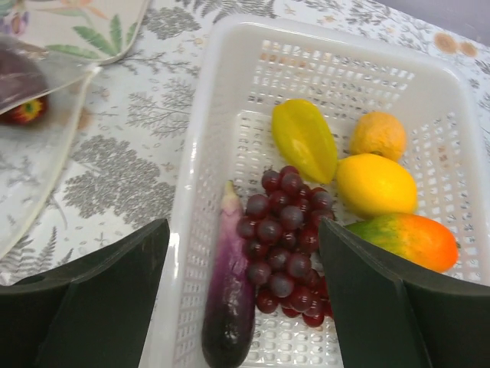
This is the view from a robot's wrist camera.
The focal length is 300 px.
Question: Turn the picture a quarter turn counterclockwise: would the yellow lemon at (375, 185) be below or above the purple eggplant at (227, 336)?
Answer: above

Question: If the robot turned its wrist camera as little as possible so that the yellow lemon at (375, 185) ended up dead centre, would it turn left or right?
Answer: right

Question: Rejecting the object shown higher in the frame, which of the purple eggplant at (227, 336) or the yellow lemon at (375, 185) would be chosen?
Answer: the purple eggplant

